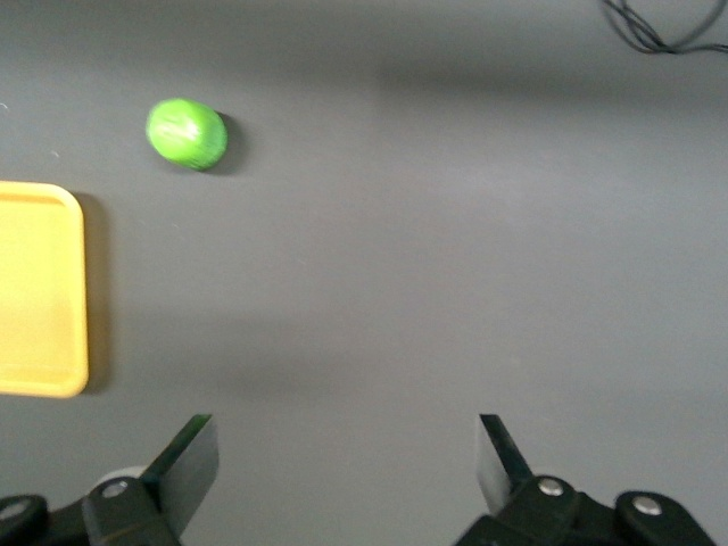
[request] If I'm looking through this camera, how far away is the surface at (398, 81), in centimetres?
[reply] 51.2 cm.
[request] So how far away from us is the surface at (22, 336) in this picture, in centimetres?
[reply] 57.2 cm.
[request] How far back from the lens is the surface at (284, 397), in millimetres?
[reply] 571 mm.
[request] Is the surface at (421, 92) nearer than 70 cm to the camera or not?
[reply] Yep.
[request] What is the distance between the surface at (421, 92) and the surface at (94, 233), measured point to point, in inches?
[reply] 17.3 in.
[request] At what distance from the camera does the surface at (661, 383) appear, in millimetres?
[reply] 549 mm.
